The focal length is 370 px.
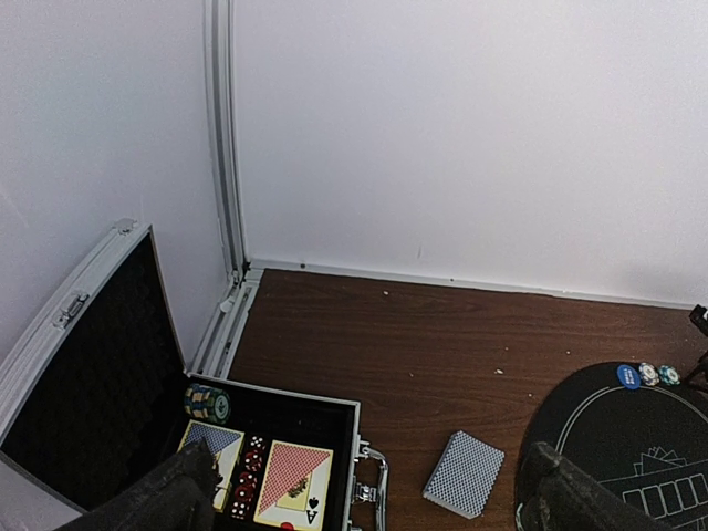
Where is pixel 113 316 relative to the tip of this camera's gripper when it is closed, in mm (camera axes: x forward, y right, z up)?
(151, -195, 21)

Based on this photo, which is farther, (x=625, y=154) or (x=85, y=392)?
(x=625, y=154)

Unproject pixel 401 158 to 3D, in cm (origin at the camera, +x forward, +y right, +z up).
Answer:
(51.7, 5.4, 16.9)

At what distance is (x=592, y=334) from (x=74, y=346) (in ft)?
2.265

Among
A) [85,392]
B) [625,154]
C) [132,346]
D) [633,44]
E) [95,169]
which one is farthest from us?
[625,154]

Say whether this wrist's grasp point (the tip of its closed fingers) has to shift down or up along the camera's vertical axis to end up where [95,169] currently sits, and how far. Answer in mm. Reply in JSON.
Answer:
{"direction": "up", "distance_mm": 142}

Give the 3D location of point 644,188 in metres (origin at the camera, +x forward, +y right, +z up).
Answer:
(0.501, 0.482, 0.150)

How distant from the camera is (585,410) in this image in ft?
1.416

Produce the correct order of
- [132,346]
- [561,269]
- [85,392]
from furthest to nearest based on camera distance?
1. [561,269]
2. [132,346]
3. [85,392]

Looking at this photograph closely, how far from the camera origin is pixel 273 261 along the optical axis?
0.631 metres

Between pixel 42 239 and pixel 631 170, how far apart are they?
29.28 inches

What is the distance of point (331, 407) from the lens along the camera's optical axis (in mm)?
392

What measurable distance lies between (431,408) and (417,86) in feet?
1.366

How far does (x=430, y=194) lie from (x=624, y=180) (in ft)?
1.100

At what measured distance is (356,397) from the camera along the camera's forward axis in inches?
17.17

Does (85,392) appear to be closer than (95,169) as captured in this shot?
Yes

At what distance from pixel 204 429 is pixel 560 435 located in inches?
16.82

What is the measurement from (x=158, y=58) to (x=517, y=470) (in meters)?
0.600

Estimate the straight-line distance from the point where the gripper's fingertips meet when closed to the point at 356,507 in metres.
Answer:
0.293

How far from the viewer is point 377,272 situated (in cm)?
62.9

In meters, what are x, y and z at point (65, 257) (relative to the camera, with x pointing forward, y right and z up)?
(0.225, -0.230, 0.015)

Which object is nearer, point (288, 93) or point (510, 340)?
point (288, 93)

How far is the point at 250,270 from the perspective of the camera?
0.614m

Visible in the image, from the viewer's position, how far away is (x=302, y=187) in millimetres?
553

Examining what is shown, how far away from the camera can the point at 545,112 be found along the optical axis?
45.3 centimetres

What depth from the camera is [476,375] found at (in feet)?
1.560

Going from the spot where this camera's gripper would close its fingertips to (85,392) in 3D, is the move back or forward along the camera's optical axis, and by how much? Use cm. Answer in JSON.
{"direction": "forward", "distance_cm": 12.1}
